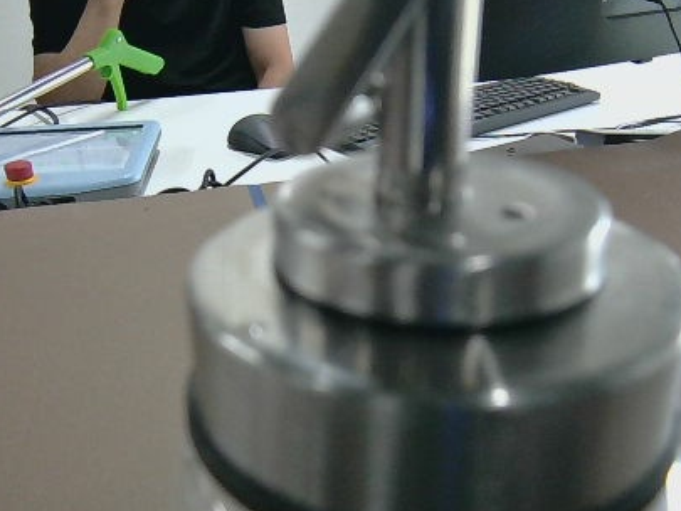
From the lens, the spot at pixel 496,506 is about 23.7 cm away.
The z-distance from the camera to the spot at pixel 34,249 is 52.9 cm.
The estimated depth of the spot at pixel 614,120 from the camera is 110.1 cm.
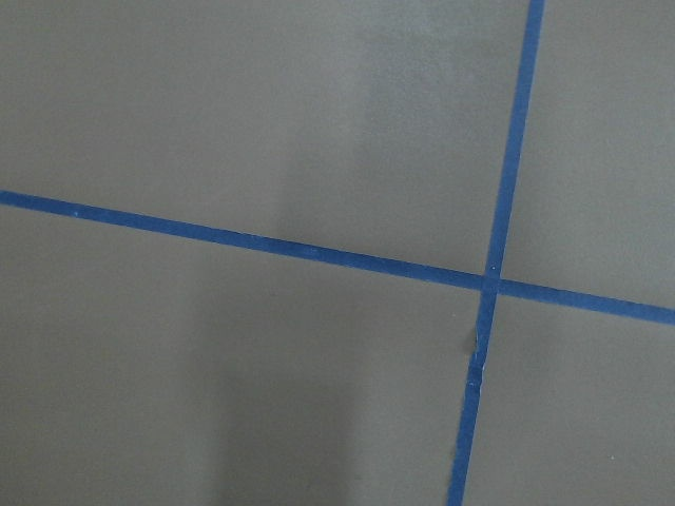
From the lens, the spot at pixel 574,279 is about 31.5 cm away.
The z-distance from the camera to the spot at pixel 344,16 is 33.8 cm.
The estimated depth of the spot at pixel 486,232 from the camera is 32.1 cm.
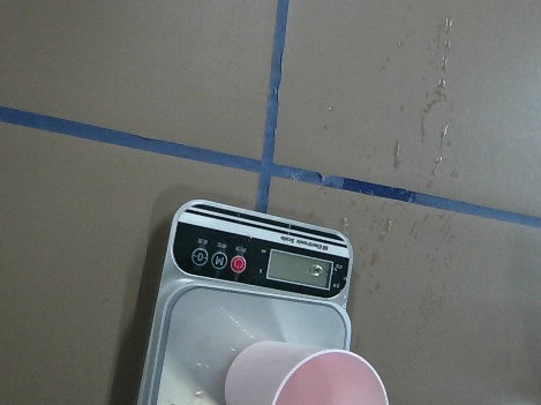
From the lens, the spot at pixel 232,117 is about 40.6 cm away.
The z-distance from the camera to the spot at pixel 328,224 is 44.2 cm.
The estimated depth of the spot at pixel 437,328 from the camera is 48.9 cm.
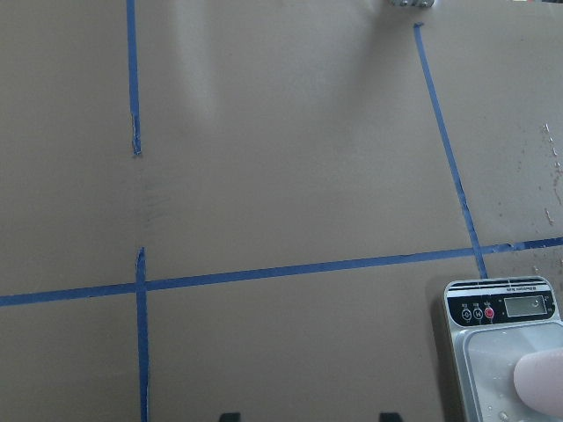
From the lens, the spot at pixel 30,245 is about 41.2 cm away.
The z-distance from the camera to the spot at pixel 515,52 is 62.9 cm.
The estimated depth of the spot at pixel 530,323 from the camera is 46.1 cm.
